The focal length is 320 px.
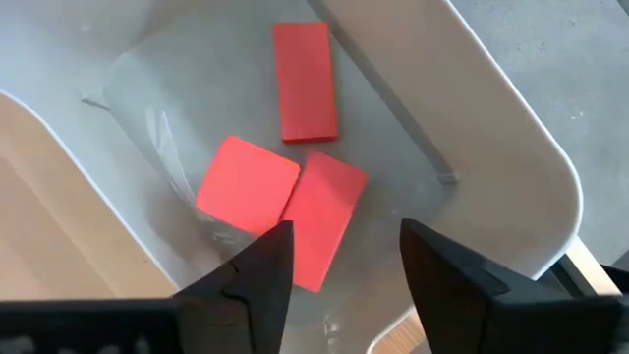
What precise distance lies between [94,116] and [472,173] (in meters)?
0.185

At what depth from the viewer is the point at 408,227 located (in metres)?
0.098

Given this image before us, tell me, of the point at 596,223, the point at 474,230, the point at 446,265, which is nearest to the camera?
the point at 446,265

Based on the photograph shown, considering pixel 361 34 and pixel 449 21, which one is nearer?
pixel 449 21

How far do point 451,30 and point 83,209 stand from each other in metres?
0.196

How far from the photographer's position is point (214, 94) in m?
0.175

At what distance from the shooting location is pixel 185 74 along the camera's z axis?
6.84 inches

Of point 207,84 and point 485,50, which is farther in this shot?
point 207,84

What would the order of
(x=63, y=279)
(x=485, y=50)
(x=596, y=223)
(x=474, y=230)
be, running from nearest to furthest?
(x=485, y=50)
(x=474, y=230)
(x=63, y=279)
(x=596, y=223)

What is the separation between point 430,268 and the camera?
3.21 inches

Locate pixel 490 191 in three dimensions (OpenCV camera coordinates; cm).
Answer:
(7.8, 0.6, 14.5)

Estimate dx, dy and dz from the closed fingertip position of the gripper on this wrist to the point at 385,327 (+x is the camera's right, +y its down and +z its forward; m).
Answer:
(0.016, 0.042, 0.019)

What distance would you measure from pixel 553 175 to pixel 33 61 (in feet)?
0.668

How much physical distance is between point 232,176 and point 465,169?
0.377ft

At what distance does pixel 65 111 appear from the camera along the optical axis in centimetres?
13.1

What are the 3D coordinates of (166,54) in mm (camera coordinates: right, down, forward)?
(-83, -67, 172)

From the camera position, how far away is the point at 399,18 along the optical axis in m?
0.129

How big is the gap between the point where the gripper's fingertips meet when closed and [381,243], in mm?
79

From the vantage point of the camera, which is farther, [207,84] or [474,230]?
[207,84]

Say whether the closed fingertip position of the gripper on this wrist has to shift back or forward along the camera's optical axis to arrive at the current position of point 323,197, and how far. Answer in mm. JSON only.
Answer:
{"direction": "forward", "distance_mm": 38}

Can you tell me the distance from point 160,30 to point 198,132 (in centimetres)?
5.7

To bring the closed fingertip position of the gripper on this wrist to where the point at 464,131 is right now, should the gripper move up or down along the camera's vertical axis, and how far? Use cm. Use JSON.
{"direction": "up", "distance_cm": 4.0}

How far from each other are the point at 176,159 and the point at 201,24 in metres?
0.077

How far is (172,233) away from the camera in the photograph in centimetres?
14.2

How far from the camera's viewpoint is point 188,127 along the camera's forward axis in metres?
0.174

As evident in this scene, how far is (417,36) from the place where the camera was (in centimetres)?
12.8

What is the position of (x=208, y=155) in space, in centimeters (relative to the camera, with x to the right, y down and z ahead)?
(-6.1, -1.2, 17.5)
